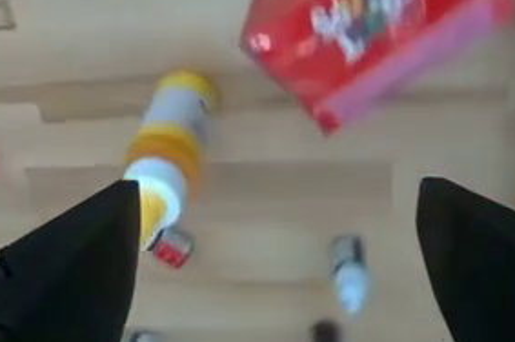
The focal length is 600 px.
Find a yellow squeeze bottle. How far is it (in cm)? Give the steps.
Pixel: (164, 151)
Opposite edges: (131, 143), (198, 175)
Span in the image = sqrt((198 - 131)^2 + (175 - 143)^2) = 74 px
Physical span ≈ 3.3 cm
Distance = focal length * physical span / span in the image = 600 * 3.3 / 74 = 26.8 cm
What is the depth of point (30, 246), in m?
0.08
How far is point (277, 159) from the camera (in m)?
0.34
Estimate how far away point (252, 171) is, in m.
0.34
